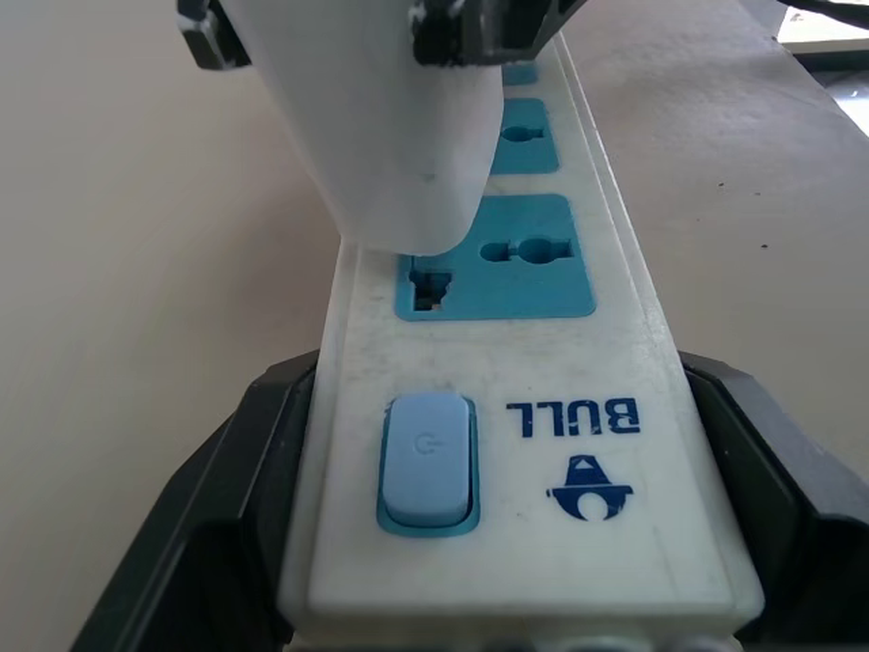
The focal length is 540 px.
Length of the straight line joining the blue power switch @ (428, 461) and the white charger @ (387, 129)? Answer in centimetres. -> 4.2 cm
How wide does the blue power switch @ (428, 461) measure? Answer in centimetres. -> 1.1 cm
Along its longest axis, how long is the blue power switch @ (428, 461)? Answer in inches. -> 0.7 in
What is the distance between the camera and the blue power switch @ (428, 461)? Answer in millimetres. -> 68 mm
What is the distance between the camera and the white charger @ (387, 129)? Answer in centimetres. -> 6.6 cm
